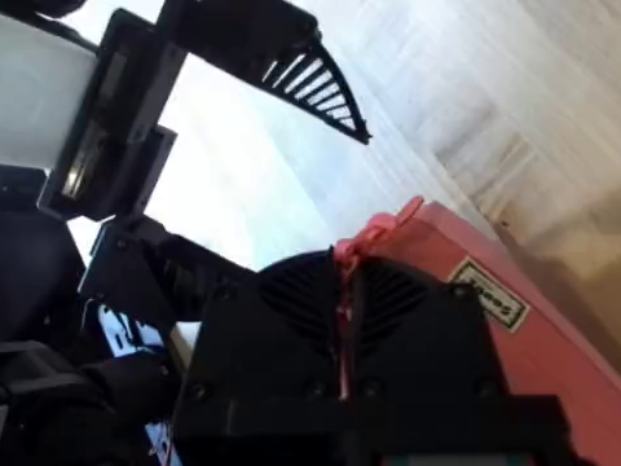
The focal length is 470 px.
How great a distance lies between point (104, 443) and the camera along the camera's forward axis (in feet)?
1.112

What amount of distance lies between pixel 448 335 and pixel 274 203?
0.261 meters

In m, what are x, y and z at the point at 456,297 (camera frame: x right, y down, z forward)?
(0.044, 0.019, 0.140)

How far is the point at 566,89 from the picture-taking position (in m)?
0.254

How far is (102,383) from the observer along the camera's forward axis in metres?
0.379

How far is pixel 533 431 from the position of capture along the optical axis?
9.7 centimetres

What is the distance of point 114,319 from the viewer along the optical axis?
1.565ft

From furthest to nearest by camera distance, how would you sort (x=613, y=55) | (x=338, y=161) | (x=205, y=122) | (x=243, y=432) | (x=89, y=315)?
(x=89, y=315) > (x=205, y=122) > (x=338, y=161) > (x=613, y=55) > (x=243, y=432)

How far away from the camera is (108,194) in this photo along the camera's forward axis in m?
0.241

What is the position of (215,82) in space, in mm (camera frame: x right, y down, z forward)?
(-81, -130, 411)

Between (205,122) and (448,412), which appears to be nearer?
(448,412)

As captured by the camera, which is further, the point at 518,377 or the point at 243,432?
the point at 518,377

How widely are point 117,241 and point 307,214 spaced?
145mm

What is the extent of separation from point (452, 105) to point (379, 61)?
0.063m

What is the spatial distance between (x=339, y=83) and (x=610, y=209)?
15.7 cm

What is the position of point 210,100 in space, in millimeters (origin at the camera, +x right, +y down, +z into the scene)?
(-86, -115, 415)

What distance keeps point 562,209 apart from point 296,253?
185mm

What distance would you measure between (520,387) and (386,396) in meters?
0.122

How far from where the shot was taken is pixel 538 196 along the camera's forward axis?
0.262 meters

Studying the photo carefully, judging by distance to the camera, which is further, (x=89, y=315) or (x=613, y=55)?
(x=89, y=315)

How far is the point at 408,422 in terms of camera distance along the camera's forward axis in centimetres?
10.0

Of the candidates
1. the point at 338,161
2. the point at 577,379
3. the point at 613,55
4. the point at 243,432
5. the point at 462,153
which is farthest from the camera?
the point at 338,161

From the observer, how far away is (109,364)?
0.399 metres
